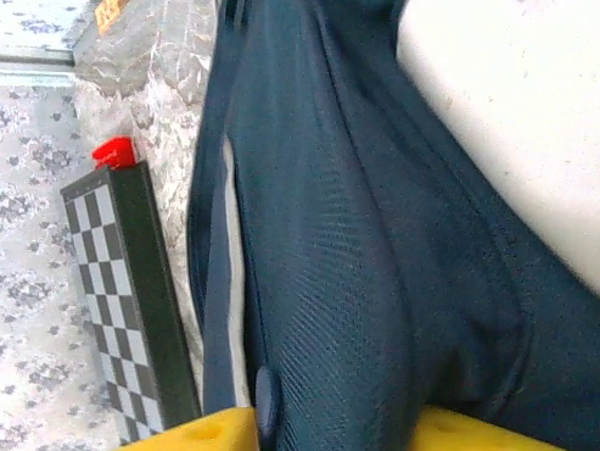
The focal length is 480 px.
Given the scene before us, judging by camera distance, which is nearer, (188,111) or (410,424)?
(410,424)

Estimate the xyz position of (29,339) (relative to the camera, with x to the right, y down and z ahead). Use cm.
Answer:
(-35.1, 14.9, 62.5)

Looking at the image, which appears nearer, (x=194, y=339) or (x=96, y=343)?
(x=194, y=339)

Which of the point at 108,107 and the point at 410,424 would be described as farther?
the point at 108,107

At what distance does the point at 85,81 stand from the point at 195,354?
1.202 feet

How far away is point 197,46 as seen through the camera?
412 millimetres

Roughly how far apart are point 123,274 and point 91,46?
27.7cm

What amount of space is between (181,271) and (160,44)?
0.733 feet

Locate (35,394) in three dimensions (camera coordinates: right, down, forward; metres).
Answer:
(-0.343, 0.220, 0.621)

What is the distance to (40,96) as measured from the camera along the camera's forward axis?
67.1 cm

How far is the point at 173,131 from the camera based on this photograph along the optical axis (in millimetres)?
467

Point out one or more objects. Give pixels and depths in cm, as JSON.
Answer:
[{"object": "chessboard", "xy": [127, 308], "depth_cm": 53.0}]

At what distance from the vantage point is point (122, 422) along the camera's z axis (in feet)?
2.04

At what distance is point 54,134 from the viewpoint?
67.5 cm

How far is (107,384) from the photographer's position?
63.2cm

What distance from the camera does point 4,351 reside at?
60.6 centimetres

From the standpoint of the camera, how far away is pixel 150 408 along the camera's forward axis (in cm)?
53.5

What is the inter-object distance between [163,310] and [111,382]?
0.18 meters
